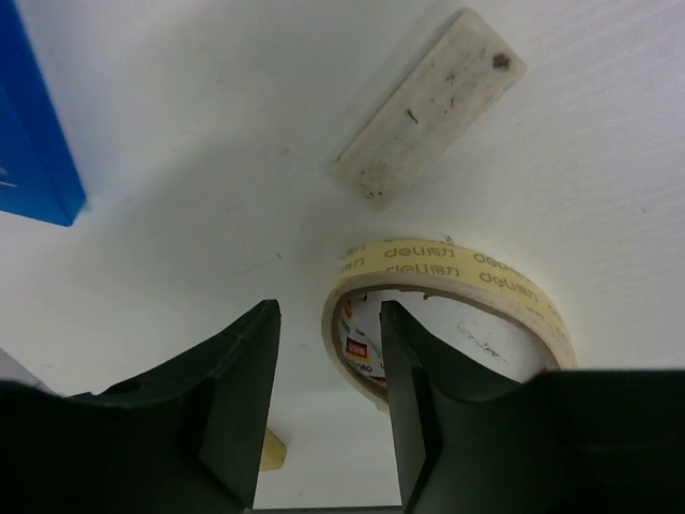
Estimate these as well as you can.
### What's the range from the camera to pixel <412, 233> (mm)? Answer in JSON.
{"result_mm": 139}

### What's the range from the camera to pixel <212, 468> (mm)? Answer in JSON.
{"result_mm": 74}

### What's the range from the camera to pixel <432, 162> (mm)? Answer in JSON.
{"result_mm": 114}

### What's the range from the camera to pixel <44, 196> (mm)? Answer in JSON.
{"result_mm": 143}

